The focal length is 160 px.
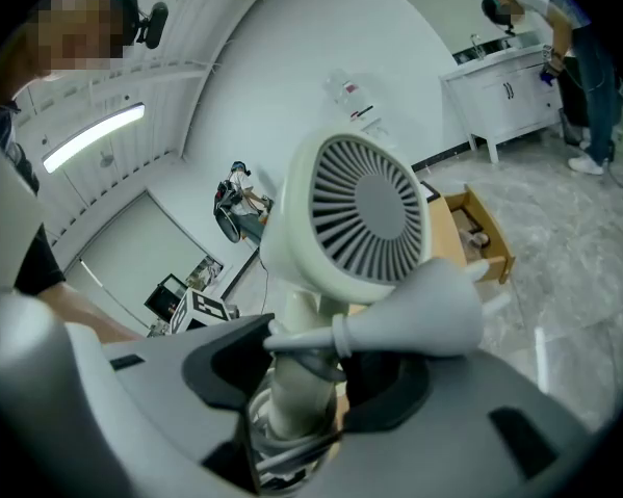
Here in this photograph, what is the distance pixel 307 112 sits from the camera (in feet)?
4.451

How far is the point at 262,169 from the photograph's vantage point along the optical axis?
6.835 feet

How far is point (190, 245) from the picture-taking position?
242.4 centimetres

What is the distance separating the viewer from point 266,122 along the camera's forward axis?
5.094 feet

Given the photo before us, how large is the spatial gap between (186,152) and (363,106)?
3177mm

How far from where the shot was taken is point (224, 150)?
2008 mm

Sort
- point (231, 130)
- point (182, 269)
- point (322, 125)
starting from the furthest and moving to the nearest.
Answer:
point (182, 269), point (231, 130), point (322, 125)

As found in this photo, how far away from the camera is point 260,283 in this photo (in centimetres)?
218.3

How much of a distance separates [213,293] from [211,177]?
7.154ft

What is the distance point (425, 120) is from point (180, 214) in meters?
3.632

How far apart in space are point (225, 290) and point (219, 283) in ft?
0.552

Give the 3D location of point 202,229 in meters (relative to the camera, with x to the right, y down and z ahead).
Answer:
(-1.992, -0.345, 2.515)

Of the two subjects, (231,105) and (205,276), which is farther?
(205,276)

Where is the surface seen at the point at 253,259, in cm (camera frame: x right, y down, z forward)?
(-121.5, 22.3, 316.8)

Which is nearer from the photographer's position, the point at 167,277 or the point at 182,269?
the point at 167,277

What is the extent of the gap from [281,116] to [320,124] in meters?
0.493

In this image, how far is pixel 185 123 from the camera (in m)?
1.625

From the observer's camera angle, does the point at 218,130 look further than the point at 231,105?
Yes

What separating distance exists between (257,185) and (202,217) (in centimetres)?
125.5

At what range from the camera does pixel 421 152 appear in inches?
48.66

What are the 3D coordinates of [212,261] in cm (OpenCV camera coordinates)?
(-183.6, 24.6, 264.6)

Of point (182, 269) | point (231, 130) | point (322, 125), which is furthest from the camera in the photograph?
point (182, 269)

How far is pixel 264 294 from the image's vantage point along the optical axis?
6.166 ft
